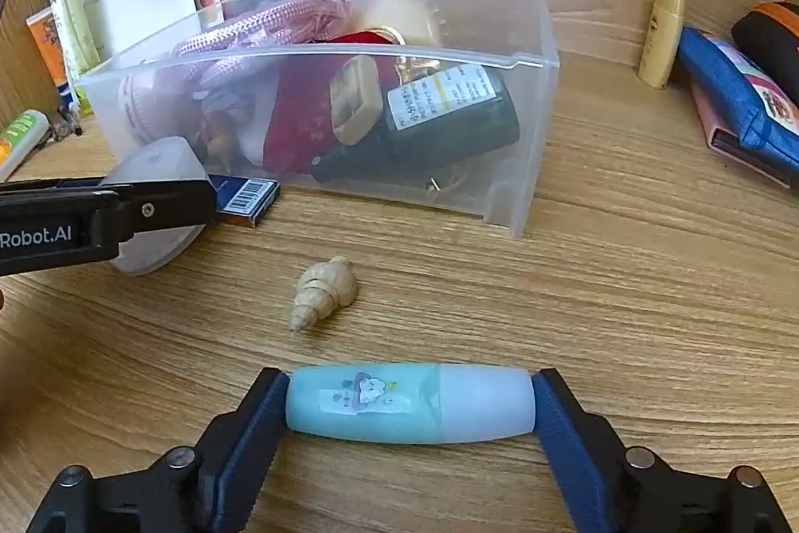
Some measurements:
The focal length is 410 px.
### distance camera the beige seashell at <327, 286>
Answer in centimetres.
13.7 cm, roughly.

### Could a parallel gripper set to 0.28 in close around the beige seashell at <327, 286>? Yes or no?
No.

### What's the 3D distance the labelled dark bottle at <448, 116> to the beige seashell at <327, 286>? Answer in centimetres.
Best guess: 7.4 cm.

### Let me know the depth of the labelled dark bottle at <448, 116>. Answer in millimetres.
I'd say 139 mm.

